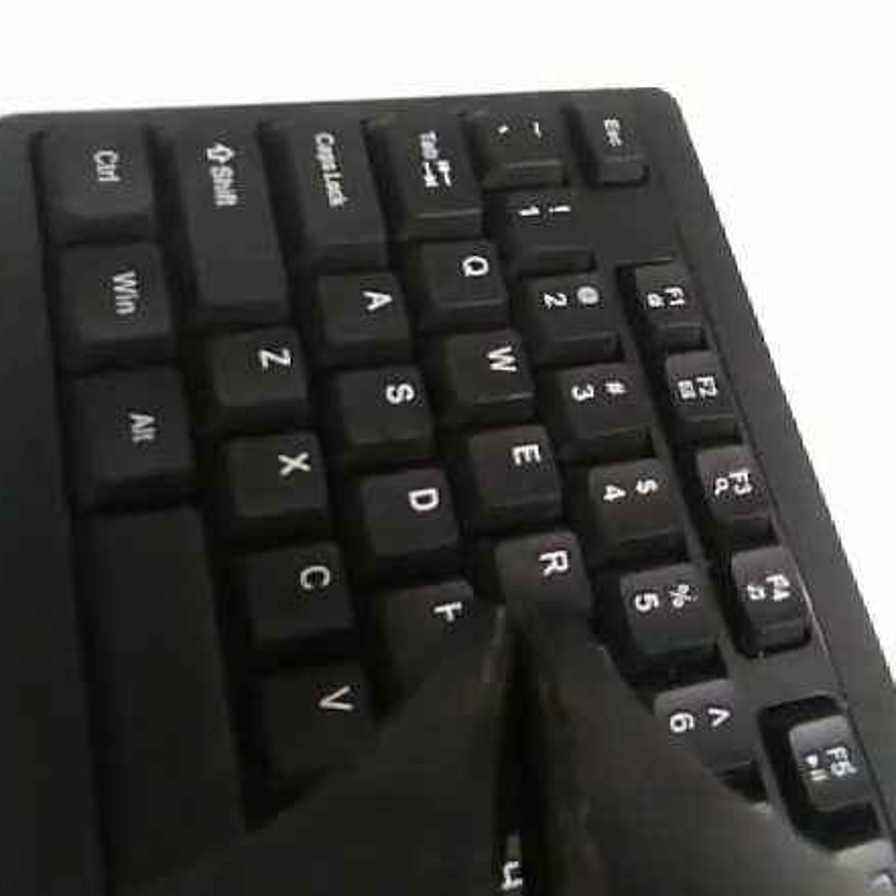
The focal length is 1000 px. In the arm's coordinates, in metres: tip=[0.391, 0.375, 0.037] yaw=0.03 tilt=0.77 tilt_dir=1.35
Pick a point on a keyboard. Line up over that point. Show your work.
Keyboard: pixel (305, 380)
Going straight down, the gripper lands at: (460, 751)
Error right in the picture ≈ -0.028 m
Error up in the picture ≈ 0.058 m
Picture right, in the arm's axes = (cos(yaw), sin(yaw)) = (cos(0.03), sin(0.03)) = (1.000, 0.030)
Picture up, in the arm's axes = (-sin(yaw), cos(yaw)) = (-0.030, 1.000)
Move = error right × picture right + error up × picture up = -0.028 × (1.000, 0.030) + 0.058 × (-0.030, 1.000) = (-0.030, 0.057) m
New position = tip + move = (0.391, 0.375) + (-0.030, 0.057) = (0.361, 0.432) m
Distance to move = √((-0.030)² + 0.057²) = 0.064 m
Lined up to begin with (within 0.02 m)? 0.064 ≥ 0.02, so no
